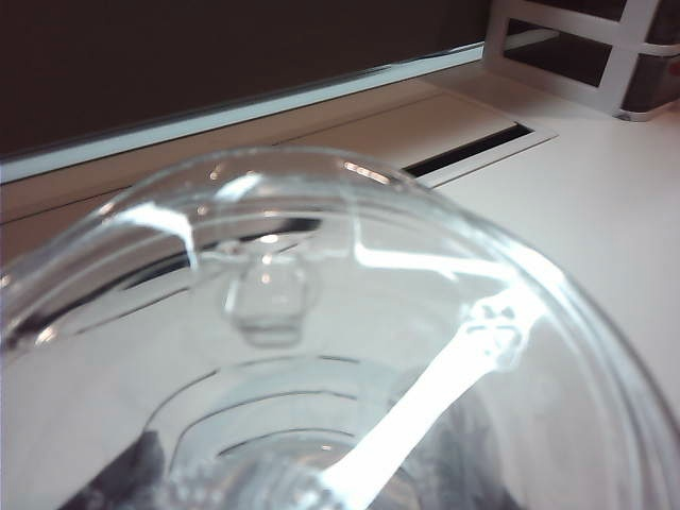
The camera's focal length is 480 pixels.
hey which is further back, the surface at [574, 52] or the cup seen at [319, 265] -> The surface at [574, 52]
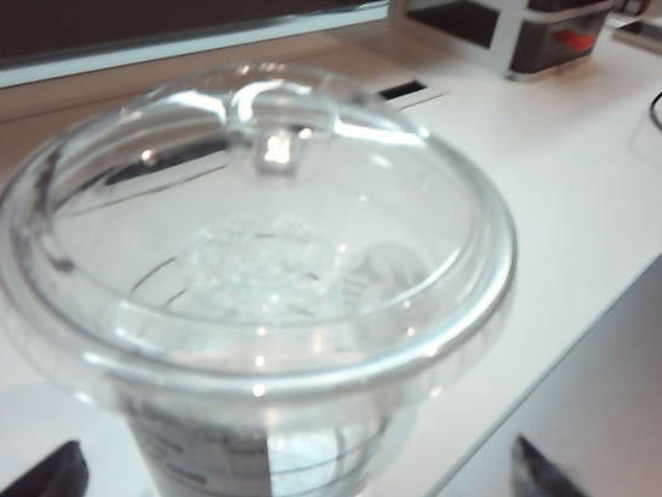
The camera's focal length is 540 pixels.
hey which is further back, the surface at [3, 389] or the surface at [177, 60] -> The surface at [177, 60]
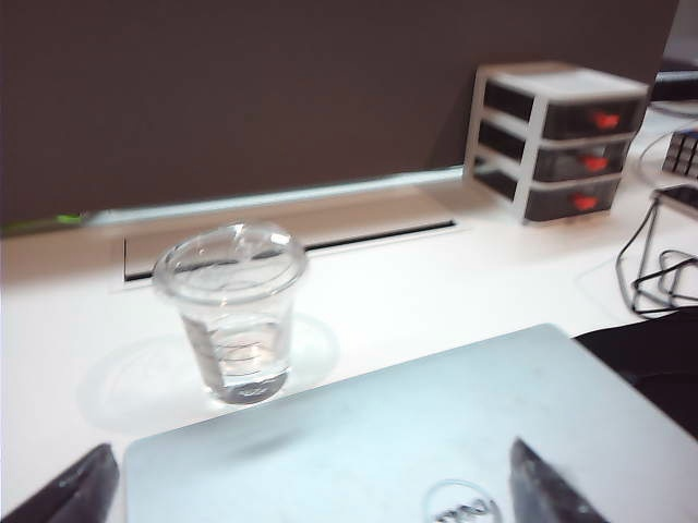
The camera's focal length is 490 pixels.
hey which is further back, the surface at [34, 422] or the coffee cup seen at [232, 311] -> The surface at [34, 422]
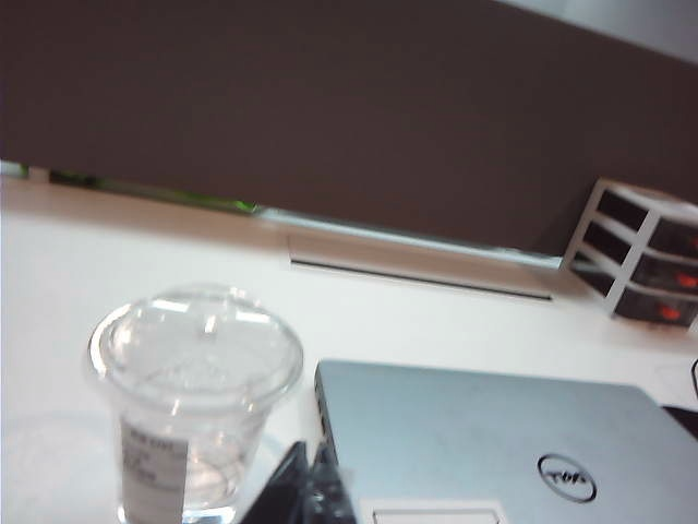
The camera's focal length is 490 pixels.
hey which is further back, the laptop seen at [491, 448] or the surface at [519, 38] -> The surface at [519, 38]
